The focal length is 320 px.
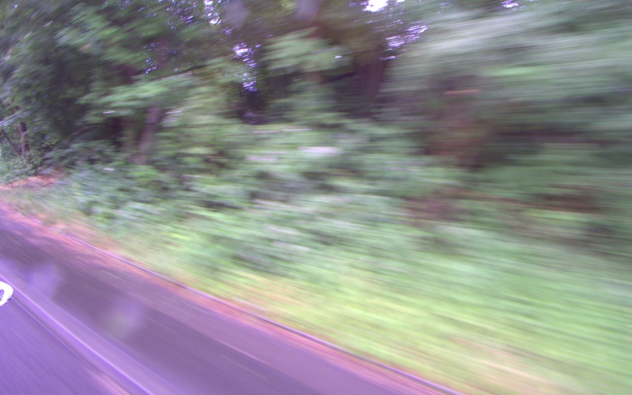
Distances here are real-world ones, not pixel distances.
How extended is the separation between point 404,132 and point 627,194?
2.81m

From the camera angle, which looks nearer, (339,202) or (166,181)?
(339,202)

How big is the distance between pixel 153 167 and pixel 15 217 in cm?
422

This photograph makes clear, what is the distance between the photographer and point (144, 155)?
25.8 ft

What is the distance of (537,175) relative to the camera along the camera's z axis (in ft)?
14.3

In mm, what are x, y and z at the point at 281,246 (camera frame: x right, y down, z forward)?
(-504, 544, 4535)

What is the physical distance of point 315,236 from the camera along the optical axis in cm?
454

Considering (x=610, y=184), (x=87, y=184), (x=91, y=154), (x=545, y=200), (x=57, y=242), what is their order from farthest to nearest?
(x=91, y=154), (x=87, y=184), (x=57, y=242), (x=545, y=200), (x=610, y=184)

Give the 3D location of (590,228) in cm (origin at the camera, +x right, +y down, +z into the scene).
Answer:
(344, 27, 410)

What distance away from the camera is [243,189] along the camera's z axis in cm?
605

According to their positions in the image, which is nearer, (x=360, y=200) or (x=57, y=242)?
(x=360, y=200)

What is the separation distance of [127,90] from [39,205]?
387cm

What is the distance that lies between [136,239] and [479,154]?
586 cm

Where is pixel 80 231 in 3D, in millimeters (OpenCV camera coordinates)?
(-4403, 452, 6035)

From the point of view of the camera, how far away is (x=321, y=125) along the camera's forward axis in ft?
19.9

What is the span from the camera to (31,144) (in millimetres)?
13902

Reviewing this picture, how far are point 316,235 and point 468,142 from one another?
298 cm

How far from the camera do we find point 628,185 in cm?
398

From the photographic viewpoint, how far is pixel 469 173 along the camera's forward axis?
17.9 ft

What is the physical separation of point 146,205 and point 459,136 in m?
6.54

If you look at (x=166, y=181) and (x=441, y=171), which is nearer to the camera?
(x=441, y=171)

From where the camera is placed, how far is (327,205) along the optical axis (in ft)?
15.0

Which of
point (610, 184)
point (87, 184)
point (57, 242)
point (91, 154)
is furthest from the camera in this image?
point (91, 154)
